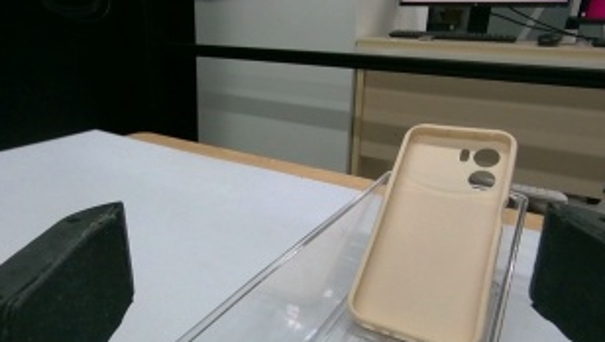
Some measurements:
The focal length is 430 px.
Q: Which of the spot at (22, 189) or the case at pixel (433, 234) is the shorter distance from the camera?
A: the case at pixel (433, 234)
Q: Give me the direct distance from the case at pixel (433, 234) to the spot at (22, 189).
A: 0.438 metres
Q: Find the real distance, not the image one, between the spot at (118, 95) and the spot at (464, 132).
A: 1.561 metres
